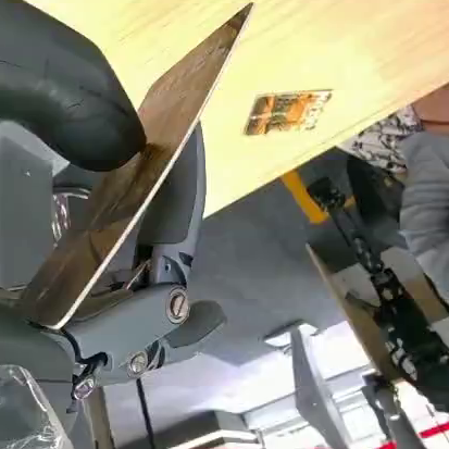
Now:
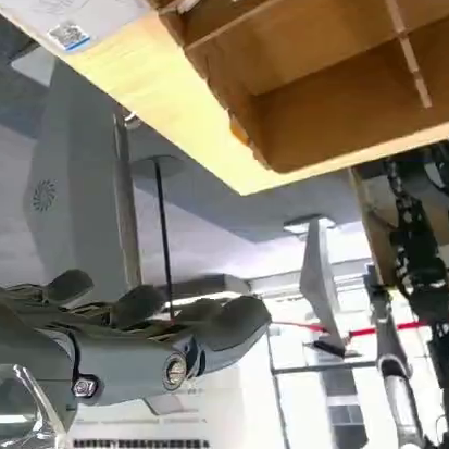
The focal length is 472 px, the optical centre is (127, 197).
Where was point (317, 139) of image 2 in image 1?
out of view
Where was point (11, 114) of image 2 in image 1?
out of view
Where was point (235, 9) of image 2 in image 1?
out of view
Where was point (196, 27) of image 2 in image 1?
out of view
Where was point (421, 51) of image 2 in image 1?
out of view
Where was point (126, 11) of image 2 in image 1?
out of view
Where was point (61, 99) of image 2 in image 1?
out of view
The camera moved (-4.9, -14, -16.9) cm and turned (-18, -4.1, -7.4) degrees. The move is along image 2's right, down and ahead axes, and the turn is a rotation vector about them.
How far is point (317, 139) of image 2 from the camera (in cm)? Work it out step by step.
In image 1: out of view, so can't triangulate
Depth ~ 29.1 cm
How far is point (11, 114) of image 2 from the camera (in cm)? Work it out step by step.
In image 1: out of view, so can't triangulate
Depth ~ 185.1 cm
